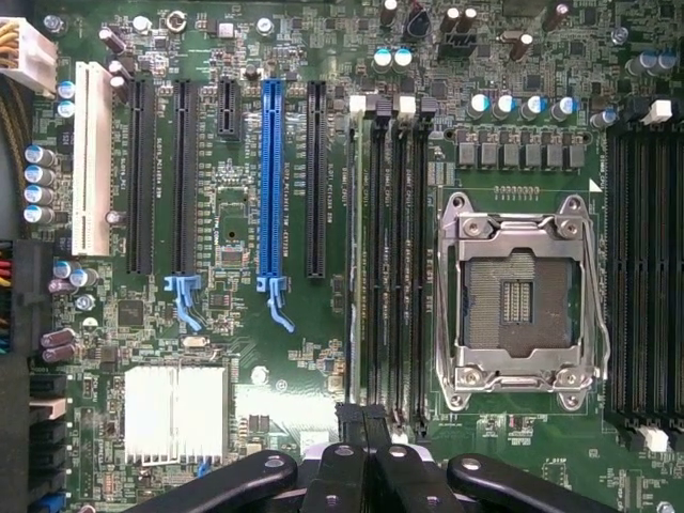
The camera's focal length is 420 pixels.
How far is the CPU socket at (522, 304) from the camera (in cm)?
19.7
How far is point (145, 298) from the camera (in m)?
0.199
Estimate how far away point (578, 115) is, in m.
0.202
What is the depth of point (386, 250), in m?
0.198
